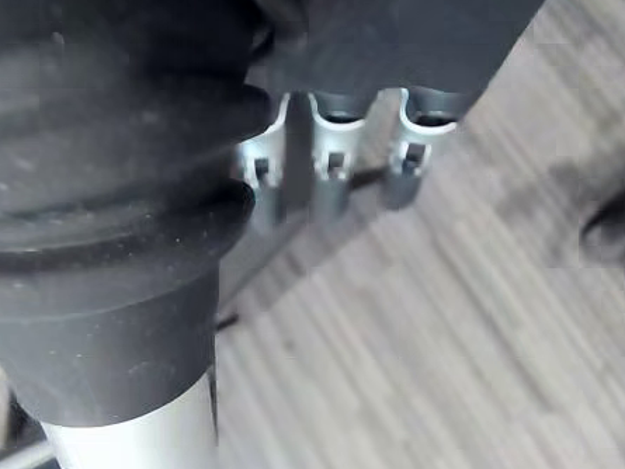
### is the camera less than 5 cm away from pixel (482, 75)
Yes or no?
no

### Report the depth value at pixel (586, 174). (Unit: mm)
554 mm

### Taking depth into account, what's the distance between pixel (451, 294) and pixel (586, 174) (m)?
0.276 m

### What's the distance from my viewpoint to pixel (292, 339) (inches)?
43.6 in

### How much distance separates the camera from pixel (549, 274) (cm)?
61.2 cm

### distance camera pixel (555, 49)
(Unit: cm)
54.9 cm

